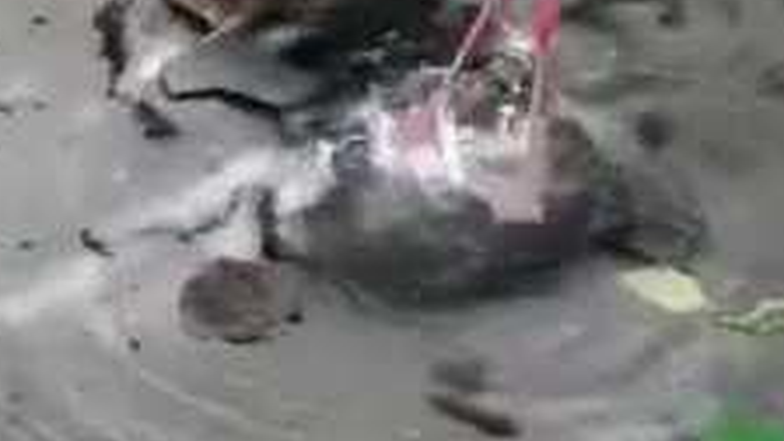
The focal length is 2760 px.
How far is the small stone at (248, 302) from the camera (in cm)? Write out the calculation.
Endpoints: (179, 302), (301, 302)
Real size: about 13.4 cm
Size in the image = 301 - 179 = 122 px
Depth = focal length * real size / size in the image = 2760 * 13.4 / 122 = 303.1 cm
